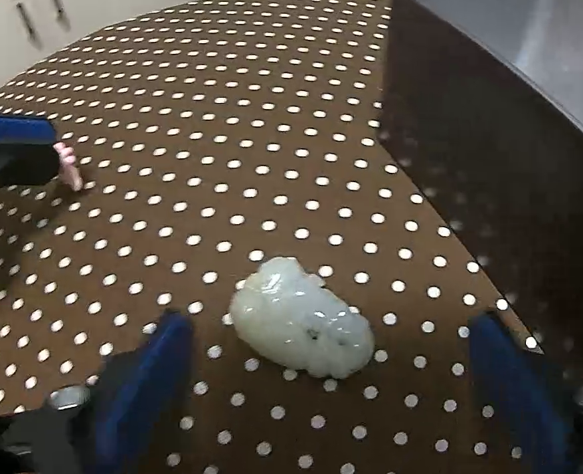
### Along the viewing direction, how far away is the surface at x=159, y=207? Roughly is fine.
152 mm

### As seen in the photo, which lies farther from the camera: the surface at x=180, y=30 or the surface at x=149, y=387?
the surface at x=180, y=30

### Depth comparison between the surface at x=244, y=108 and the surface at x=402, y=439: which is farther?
the surface at x=244, y=108

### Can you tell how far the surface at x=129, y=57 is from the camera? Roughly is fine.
212 mm

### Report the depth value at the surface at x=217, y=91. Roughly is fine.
186 mm

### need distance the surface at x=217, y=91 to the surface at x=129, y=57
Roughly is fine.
75 mm

